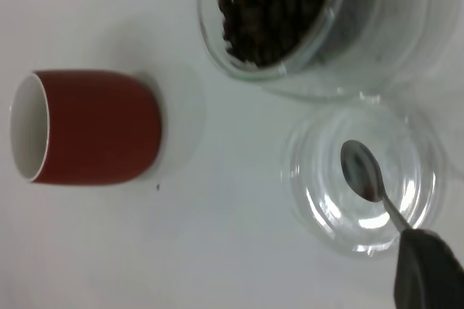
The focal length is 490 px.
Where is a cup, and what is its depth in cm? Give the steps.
Location: (86, 127)
Endpoints: (85, 71), (85, 184)
Size in the image = 184 − 71 = 113 px
Physical size ≈ 8.4 cm
Depth = focal length × physical size ÷ size in the image = 490 × 8.4 ÷ 113 = 36.4 cm
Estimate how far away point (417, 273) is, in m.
0.10
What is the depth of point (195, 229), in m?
0.37
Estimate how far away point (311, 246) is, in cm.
29.1
